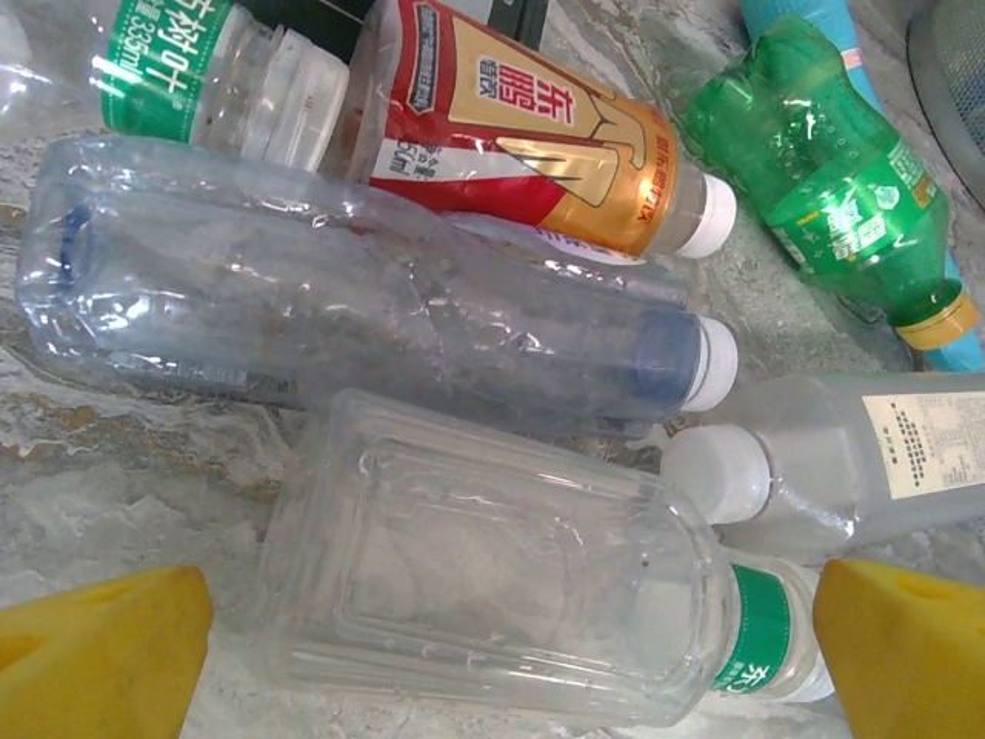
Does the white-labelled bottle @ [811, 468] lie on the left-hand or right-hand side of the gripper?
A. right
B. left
A
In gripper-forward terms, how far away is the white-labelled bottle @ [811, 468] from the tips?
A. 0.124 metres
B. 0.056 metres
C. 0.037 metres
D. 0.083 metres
D
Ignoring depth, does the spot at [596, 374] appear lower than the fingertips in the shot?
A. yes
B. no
B
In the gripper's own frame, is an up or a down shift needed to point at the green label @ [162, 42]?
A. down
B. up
B
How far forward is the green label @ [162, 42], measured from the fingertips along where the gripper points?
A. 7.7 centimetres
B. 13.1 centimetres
A
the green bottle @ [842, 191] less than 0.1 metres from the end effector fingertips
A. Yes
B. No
B
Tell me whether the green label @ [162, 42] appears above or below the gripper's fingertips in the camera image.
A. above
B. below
A
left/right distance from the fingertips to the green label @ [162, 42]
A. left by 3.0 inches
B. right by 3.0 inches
A
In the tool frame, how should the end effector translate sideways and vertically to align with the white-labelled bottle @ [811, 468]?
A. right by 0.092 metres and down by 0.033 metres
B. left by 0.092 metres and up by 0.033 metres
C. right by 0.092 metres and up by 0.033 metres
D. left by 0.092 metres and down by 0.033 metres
A
